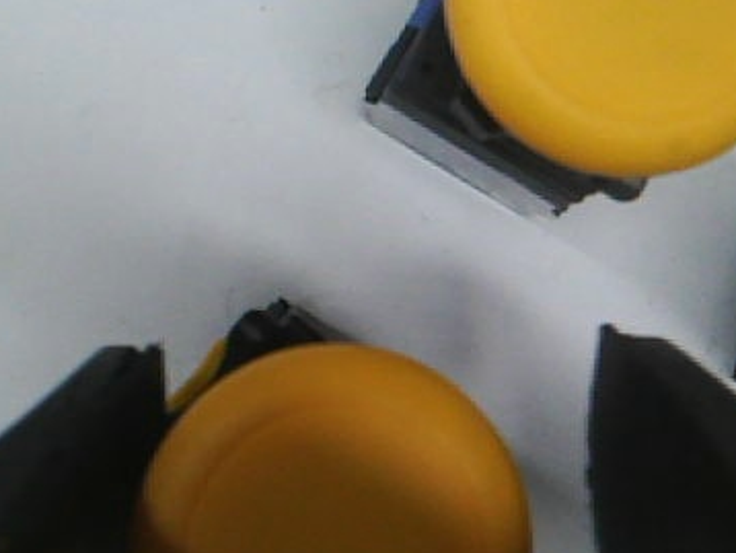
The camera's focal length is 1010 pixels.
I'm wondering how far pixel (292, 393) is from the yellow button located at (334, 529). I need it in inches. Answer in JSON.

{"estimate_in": 0.5}

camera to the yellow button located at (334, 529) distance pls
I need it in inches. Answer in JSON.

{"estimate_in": 3.8}

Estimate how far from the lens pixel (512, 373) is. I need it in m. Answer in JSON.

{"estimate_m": 0.177}

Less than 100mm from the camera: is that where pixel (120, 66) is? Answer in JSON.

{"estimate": false}

